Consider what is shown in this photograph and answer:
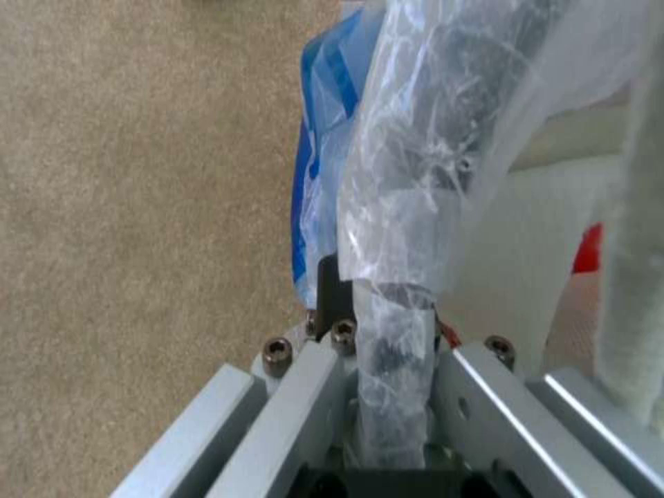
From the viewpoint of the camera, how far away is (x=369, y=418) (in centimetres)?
9.3

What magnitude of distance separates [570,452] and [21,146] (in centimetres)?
48.5

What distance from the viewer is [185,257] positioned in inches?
14.55

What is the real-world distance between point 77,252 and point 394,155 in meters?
0.376

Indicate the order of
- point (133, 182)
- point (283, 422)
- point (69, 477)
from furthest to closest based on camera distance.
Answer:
point (133, 182) > point (69, 477) > point (283, 422)

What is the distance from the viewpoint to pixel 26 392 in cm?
31.1

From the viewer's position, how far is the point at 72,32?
39.3cm

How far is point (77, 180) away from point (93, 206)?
0.094 feet

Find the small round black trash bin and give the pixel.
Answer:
[449, 110]

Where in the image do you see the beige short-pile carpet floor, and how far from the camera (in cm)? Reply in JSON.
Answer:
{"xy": [139, 207], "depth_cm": 36.9}

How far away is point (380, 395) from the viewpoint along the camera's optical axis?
0.092 metres

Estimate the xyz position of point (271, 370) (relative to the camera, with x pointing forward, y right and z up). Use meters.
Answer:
(0.095, -0.017, -0.025)

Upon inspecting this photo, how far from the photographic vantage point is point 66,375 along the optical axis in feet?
1.053

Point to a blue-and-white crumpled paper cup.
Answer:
(314, 158)

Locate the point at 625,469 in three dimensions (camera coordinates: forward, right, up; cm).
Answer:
(6.4, 5.6, -3.1)

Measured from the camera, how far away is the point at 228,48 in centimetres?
43.5

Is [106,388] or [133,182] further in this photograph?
[133,182]

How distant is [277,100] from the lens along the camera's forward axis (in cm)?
43.6

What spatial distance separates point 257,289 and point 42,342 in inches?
8.15

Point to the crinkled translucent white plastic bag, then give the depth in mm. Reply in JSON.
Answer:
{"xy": [394, 227], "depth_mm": 93}

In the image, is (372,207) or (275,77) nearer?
(372,207)
